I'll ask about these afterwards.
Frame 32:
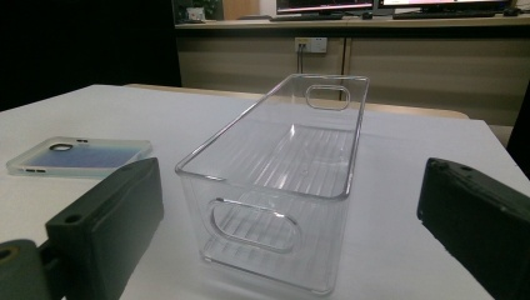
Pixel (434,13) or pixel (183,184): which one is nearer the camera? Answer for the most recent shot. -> pixel (183,184)
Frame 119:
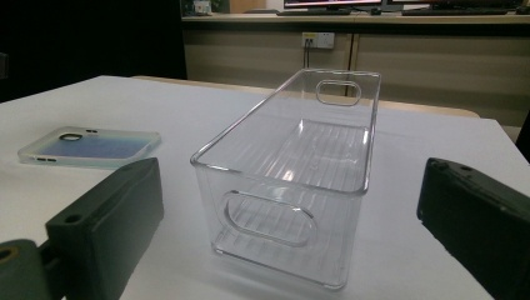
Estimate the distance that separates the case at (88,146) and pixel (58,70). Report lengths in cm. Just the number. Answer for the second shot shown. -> 76.6
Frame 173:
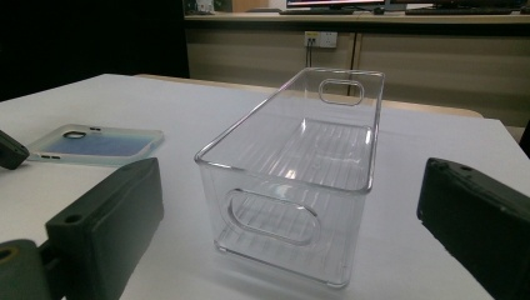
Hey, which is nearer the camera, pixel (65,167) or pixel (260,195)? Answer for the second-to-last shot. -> pixel (260,195)
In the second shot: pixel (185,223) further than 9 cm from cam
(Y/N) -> Y
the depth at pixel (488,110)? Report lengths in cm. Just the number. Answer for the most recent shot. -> 133.7
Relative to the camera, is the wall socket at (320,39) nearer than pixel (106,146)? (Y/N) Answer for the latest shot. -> N
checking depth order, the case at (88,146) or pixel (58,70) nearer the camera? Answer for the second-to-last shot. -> case at (88,146)
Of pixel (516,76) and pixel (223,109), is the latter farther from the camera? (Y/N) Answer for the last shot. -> N
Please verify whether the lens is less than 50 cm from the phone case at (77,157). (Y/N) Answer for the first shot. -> Y
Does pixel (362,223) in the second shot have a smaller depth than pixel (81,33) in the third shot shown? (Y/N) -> Y
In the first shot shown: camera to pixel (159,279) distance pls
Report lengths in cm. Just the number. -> 17.9
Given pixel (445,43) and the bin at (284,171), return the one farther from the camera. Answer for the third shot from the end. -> pixel (445,43)
